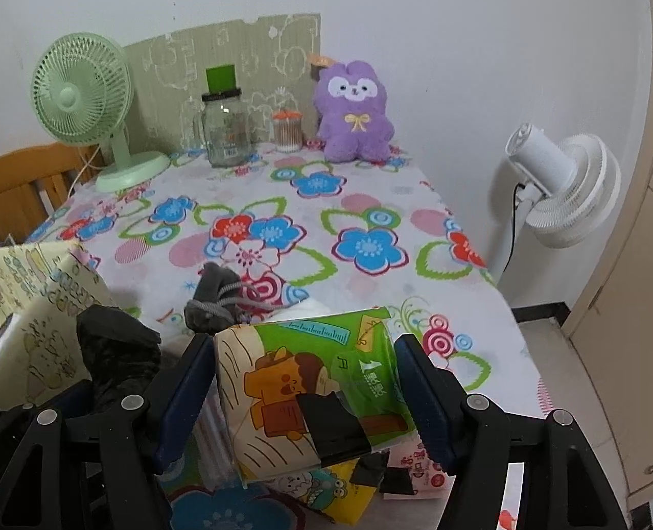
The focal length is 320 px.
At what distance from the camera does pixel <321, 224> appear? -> 0.373m
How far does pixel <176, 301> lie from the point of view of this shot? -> 0.274m
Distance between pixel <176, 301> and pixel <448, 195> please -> 0.689m
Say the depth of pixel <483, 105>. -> 0.599m
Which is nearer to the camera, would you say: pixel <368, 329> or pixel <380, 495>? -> pixel <368, 329>
